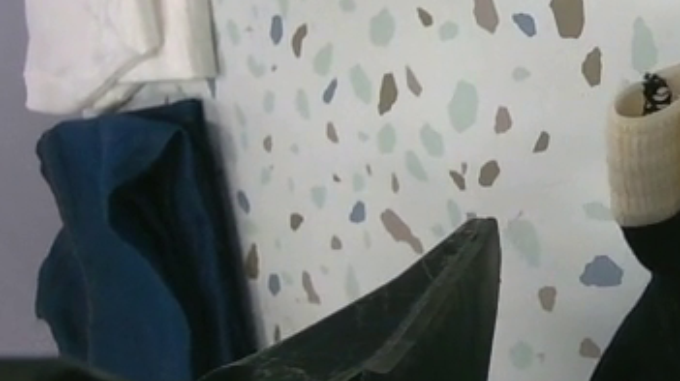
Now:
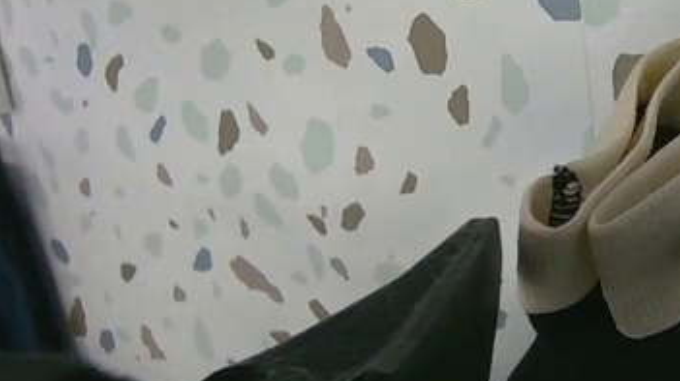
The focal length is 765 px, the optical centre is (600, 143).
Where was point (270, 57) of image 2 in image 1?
[428, 23]
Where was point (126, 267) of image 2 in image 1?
[295, 217]
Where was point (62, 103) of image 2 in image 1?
[256, 68]
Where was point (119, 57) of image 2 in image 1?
[304, 26]
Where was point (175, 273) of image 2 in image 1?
[334, 224]
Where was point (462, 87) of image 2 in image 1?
[595, 50]
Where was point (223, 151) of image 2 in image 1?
[382, 111]
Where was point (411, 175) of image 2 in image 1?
[544, 133]
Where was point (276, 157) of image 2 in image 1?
[426, 117]
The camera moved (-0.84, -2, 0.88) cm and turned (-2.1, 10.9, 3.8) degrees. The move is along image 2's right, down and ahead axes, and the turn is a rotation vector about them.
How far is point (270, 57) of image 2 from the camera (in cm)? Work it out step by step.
Same point in image 1: (428, 23)
Lens distortion: small
Without the rotation = (428, 23) rotated by (2.1, -10.9, -3.8) degrees = (255, 3)
Parallax in y = 3 − 57 = -54 px
Pixels from centre = 3 − 143 = -140 px
Depth = (focal length × move down − pixels from centre × move ahead) ÷ parallax = (765 × (-2) − (-140) × 0.88) ÷ (-54) = (-1530 − (-123.2)) ÷ (-54) = -1406.8 ÷ (-54) = 26.1 cm
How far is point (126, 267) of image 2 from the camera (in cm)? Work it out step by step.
Same point in image 1: (295, 217)
Lens distortion: small
Without the rotation = (295, 217) rotated by (2.1, -10.9, -3.8) degrees = (117, 222)
Parallax in y = 222 − 267 = -45 px
Pixels from centre = 222 − 143 = 79 px
Depth = (focal length × move down − pixels from centre × move ahead) ÷ parallax = (765 × (-2) − 79 × 0.88) ÷ (-45) = (-1530 − 69.52) ÷ (-45) = -1599.52 ÷ (-45) = 35.5 cm
